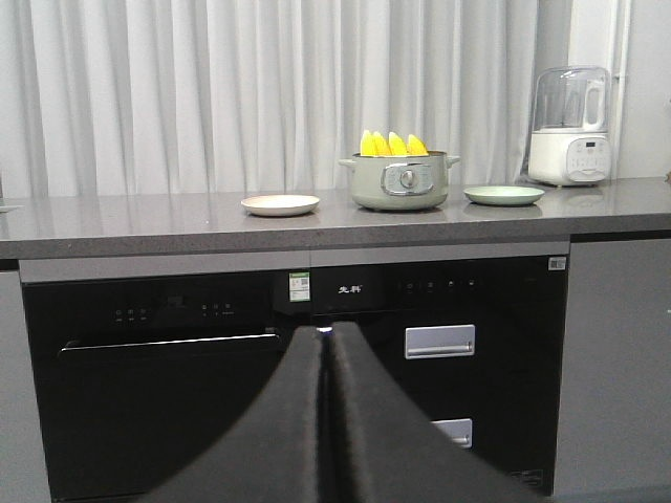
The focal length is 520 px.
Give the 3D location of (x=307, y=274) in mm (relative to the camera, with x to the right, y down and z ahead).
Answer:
(-33, 96, 1118)

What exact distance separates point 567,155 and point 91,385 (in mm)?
1392

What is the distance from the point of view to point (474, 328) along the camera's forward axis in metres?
1.186

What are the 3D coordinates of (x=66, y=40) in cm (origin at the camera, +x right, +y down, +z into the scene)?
(-78.3, -57.9, 161.2)

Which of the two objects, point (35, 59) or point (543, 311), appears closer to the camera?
point (543, 311)

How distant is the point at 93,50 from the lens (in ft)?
5.113

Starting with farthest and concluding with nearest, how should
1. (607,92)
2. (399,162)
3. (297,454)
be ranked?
1. (607,92)
2. (399,162)
3. (297,454)

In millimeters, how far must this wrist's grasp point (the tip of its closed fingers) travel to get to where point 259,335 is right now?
1027

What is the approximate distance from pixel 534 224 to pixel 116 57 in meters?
1.280

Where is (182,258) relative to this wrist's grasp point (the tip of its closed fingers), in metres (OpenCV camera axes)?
(-0.289, 0.029, 0.959)

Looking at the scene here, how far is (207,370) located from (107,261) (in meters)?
0.309

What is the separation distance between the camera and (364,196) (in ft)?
4.081

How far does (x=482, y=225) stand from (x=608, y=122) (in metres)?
0.926

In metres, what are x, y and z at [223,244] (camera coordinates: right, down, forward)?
(-0.205, 0.031, 1.078)

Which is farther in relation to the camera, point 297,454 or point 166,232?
point 166,232

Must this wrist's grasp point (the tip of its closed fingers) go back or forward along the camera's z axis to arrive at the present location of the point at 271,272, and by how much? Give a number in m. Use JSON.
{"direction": "forward", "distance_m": 0.988}

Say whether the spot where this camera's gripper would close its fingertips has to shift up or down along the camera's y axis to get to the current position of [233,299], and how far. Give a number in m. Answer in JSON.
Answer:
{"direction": "down", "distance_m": 0.118}

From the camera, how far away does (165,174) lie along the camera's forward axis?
1.669 metres

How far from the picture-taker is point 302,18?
157.6 centimetres

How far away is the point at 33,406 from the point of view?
1.109m

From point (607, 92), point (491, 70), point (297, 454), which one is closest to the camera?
point (297, 454)

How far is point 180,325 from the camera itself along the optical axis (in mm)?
1109

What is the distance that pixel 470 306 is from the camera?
117.3cm

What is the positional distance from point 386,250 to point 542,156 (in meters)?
0.789

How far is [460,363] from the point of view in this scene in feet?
3.939

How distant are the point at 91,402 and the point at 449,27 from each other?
4.709 ft

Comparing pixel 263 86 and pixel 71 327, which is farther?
pixel 263 86
